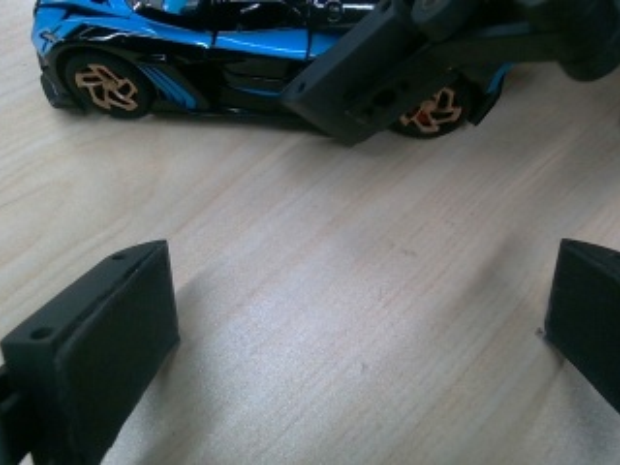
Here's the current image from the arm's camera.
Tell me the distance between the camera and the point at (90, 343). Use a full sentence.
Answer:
From the viewpoint of this photo, the point at (90, 343) is 5.9 centimetres away.
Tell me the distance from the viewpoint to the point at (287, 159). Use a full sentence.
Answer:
The camera is separated from the point at (287, 159) by 12.1 centimetres.
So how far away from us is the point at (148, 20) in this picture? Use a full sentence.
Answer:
From the viewpoint of this photo, the point at (148, 20) is 11.2 centimetres away.
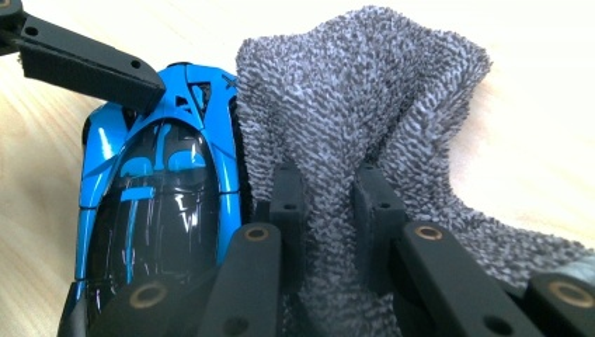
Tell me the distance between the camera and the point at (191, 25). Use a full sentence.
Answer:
From the viewpoint of this photo, the point at (191, 25) is 15.6 centimetres away.
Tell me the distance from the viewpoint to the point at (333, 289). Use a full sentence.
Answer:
The camera is separated from the point at (333, 289) by 7.9 centimetres.
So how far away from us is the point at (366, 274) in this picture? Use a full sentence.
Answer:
From the viewpoint of this photo, the point at (366, 274) is 7.4 centimetres away.
